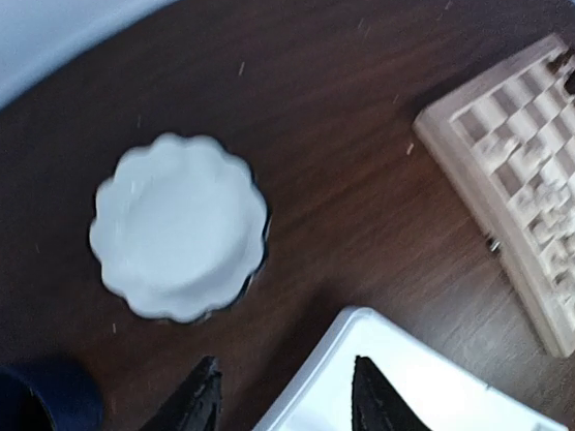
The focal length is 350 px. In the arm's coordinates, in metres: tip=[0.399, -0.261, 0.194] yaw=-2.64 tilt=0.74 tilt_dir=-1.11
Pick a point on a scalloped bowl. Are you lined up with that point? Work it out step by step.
Scalloped bowl: at (179, 224)
Going straight down, the gripper lands at: (278, 328)
Gap right in the picture ~ -0.081 m
Gap up in the picture ~ 0.081 m
Picture right, in the arm's axes = (cos(yaw), sin(yaw)) = (cos(-2.64), sin(-2.64)) = (-0.877, -0.481)
Picture up, in the arm's axes = (-sin(yaw), cos(yaw)) = (0.481, -0.877)
Move = gap right * picture right + gap up * picture up = -0.081 * (-0.877, -0.481) + 0.081 * (0.481, -0.877) = (0.110, -0.032) m
New position = tip + move = (0.399, -0.261) + (0.110, -0.032) = (0.509, -0.293) m
Length of the move = sqrt(0.110**2 + (-0.032)**2) = 0.115 m
Lined up (within 0.02 m)? 0.115 >= 0.02, so no
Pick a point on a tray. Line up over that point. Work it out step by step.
Tray: at (440, 397)
Going straight down, the gripper lands at: (278, 328)
Gap right in the picture ~ 0.141 m
Gap up in the picture ~ -0.071 m
Picture right, in the arm's axes = (cos(yaw), sin(yaw)) = (cos(-2.64), sin(-2.64)) = (-0.877, -0.481)
Picture up, in the arm's axes = (-sin(yaw), cos(yaw)) = (0.481, -0.877)
Move = gap right * picture right + gap up * picture up = 0.141 * (-0.877, -0.481) + (-0.071) * (0.481, -0.877) = (-0.158, -0.006) m
New position = tip + move = (0.399, -0.261) + (-0.158, -0.006) = (0.241, -0.267) m
Length of the move = sqrt((-0.158)**2 + (-0.006)**2) = 0.158 m
Lined up before moving (within 0.02 m)? 0.158 >= 0.02, so no
